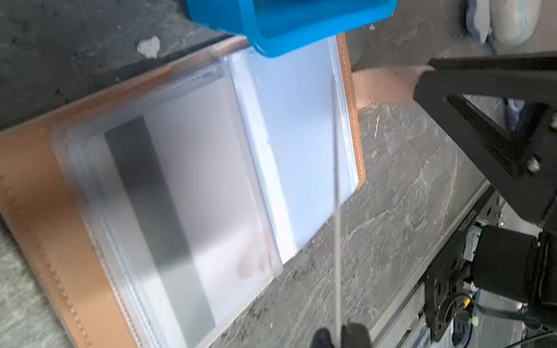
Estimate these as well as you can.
is pixel (x=423, y=316) further away than 30 inches from cam
Answer:
No
Please report the distance between the lens and pixel (x=376, y=245). A rough figure will do.
Answer:
About 11 inches
How far off is pixel (x=376, y=100) from whoever took this picture? A rough figure will do.
Answer:
About 9 inches
What distance separates pixel (x=178, y=119) from the camera? A rough figure will do.
Answer:
About 6 inches
Determine whether pixel (x=268, y=325) is positioned farther from the camera than pixel (x=383, y=170).
Answer:
No
Would pixel (x=317, y=194) be more than 4 inches from the camera in this shot?
Answer:
Yes
Length of the straight line joining pixel (x=423, y=316) and pixel (x=376, y=100)? A rough figure will do.
Answer:
About 8 inches
